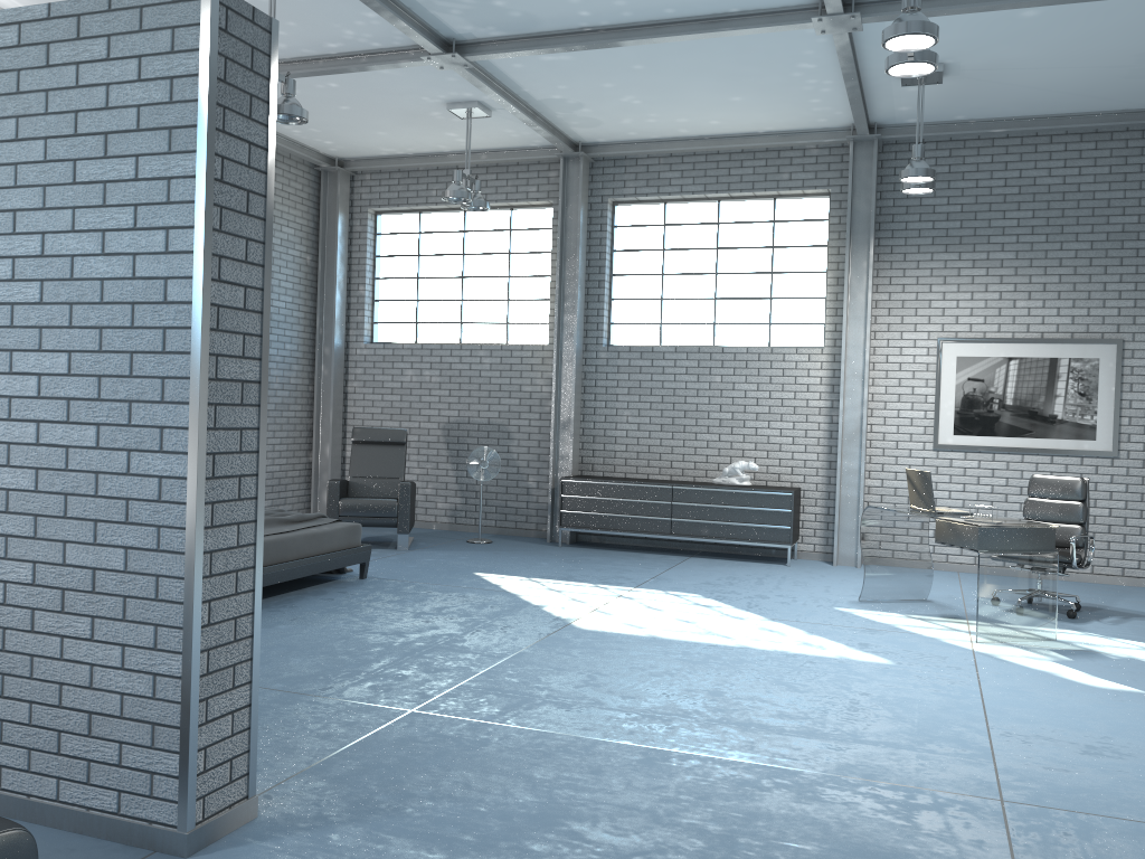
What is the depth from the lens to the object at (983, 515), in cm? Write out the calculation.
Edges: (965, 518), (1005, 518)
Physical size across the line of sight ≈ 25.1 cm
Apparent size = 1005 − 965 = 40 px
Focal length ≈ 990 px
Depth = focal length × physical size ÷ apparent size = 990 × 25.1 ÷ 40 = 621.2 cm
